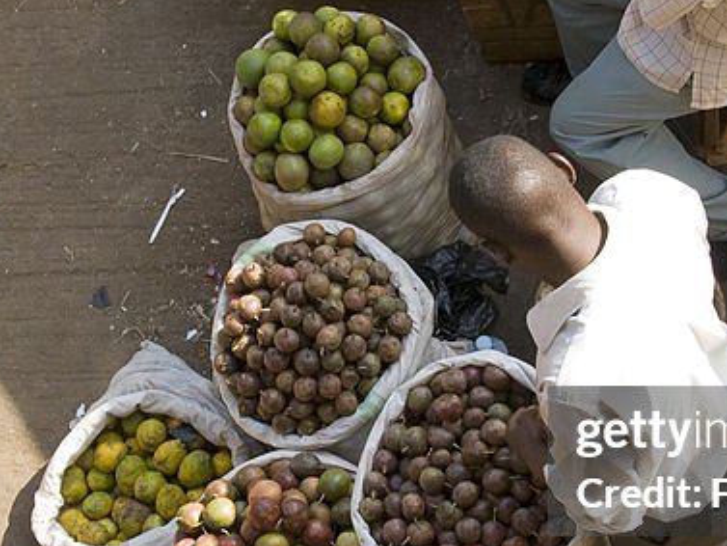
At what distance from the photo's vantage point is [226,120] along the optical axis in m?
5.41

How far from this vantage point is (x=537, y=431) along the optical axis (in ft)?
11.5

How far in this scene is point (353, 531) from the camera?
4.00 metres

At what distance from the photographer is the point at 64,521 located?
4.61 meters

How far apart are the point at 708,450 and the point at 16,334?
109 inches

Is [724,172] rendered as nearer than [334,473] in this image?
No

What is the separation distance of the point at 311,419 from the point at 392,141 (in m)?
0.90

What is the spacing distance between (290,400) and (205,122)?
4.86 ft

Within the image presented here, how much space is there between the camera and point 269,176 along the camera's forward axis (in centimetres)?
462

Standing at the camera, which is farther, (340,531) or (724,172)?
(724,172)

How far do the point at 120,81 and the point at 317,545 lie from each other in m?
2.25

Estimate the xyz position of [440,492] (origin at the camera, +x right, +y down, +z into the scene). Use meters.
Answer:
(0.20, 0.57, 3.84)

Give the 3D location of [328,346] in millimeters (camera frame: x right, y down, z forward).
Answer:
(-101, 212, 4236)

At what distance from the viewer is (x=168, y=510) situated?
4537 mm

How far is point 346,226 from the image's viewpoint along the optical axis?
4416 millimetres

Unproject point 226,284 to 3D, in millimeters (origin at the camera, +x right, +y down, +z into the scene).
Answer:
(-414, 34, 4413)

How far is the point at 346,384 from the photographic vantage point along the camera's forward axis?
4.27 meters

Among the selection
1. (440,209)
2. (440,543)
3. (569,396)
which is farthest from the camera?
(440,209)

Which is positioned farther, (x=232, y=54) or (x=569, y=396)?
(x=232, y=54)

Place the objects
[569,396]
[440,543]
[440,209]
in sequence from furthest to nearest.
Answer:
[440,209] > [440,543] > [569,396]

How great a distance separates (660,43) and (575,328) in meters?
1.37

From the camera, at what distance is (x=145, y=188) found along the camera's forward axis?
535cm

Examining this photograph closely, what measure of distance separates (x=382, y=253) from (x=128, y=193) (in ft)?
4.32
